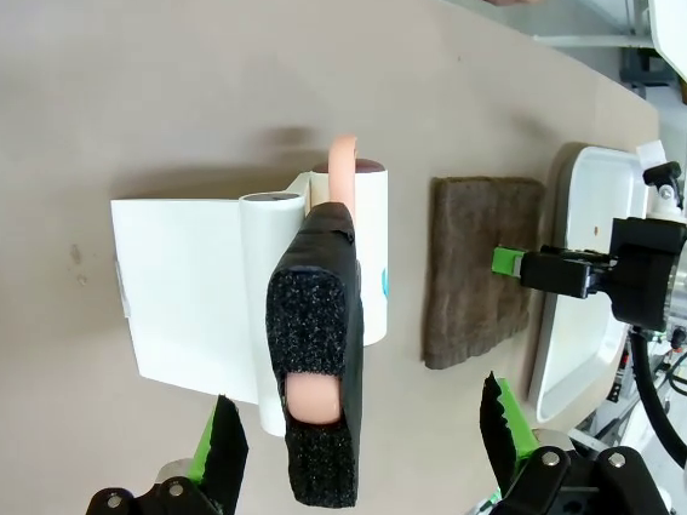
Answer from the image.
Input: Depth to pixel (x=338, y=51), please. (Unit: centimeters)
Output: 26.3 centimetres.
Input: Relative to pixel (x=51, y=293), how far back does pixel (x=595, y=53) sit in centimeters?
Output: It's 208.3 centimetres farther away.
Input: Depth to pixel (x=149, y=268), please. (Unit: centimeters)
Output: Roughly 20.7 centimetres from the viewpoint.
